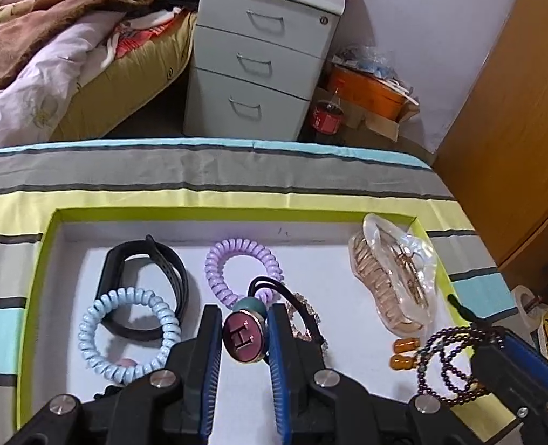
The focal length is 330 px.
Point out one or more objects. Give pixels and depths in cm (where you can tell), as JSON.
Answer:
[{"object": "blue coil tie", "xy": [130, 334]}, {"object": "purple coil tie", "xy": [242, 270]}, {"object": "tape roll", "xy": [529, 306]}, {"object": "grey drawer cabinet", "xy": [264, 53], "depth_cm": 85.4}, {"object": "black band", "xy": [146, 279]}]

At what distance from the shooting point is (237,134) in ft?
3.51

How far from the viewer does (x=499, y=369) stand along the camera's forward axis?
0.372 ft

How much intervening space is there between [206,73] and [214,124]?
0.596 ft

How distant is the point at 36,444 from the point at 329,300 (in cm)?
20.1

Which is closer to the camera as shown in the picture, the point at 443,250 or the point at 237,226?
the point at 237,226

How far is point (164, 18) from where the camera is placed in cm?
79.3

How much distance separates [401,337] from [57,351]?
22.8 centimetres

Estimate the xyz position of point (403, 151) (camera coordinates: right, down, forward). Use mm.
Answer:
(607, -331, 1439)

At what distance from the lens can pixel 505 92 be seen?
2.870ft

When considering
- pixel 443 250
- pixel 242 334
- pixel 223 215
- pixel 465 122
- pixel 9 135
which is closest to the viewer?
pixel 242 334

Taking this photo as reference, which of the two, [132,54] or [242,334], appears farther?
[132,54]

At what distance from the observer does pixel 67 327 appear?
16.0 centimetres

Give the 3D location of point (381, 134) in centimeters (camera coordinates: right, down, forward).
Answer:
(38.3, -30.9, 110.8)

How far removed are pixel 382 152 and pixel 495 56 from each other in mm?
1091

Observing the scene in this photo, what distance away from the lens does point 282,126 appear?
3.342 ft

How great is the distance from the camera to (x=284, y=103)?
37.72 inches

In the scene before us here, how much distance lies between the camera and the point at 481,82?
3.438ft
